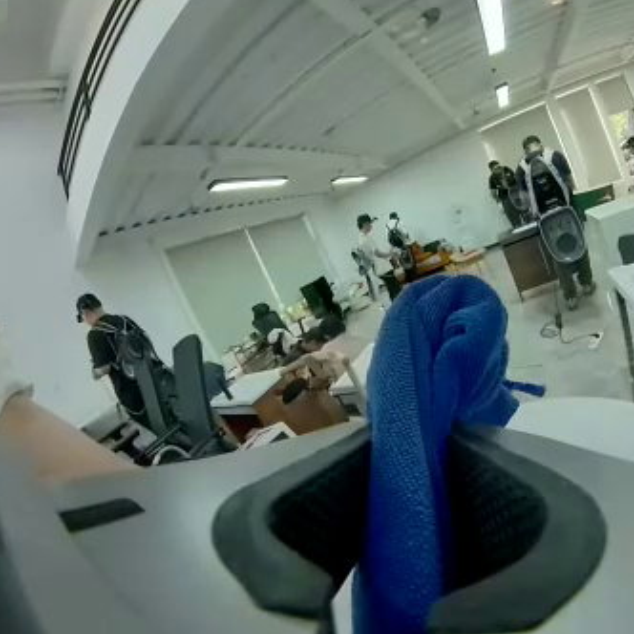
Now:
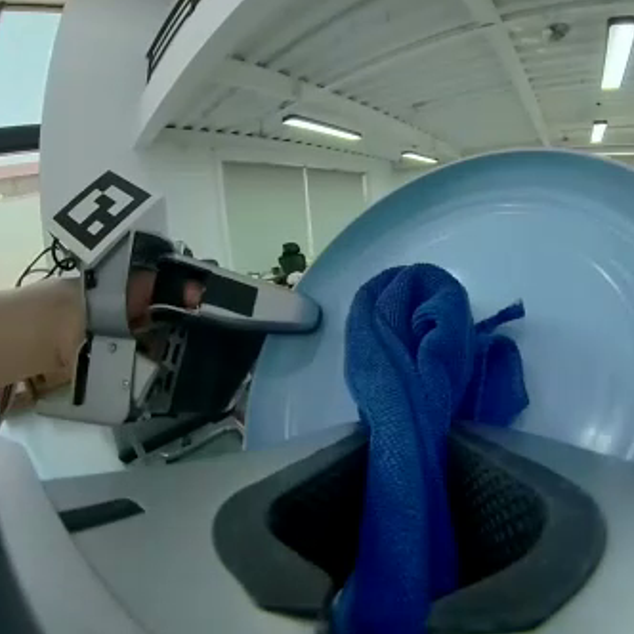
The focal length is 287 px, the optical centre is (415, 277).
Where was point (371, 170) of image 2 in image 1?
[309, 209]
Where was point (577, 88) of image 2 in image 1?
[469, 63]
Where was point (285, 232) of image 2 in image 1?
[249, 296]
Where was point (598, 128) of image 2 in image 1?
[501, 92]
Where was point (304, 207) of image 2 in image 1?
[258, 266]
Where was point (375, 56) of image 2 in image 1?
[274, 98]
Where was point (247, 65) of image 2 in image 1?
[157, 148]
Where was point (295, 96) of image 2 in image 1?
[211, 162]
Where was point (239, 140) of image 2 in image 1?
[174, 223]
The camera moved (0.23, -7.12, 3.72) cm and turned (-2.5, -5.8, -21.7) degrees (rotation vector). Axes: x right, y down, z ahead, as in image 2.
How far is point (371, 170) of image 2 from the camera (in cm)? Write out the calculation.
In image 1: (309, 209)
Lens distortion: small
Without the rotation = (309, 209) rotated by (2.5, 5.8, 21.7) degrees = (373, 169)
Parallax in x = 373 - 371 = 2 px, too small to triangulate
Depth by eye ≈ 544.7 cm
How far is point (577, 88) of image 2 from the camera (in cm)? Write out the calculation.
In image 1: (469, 63)
Lens distortion: too large to triangulate
Depth by eye ≈ 282.4 cm
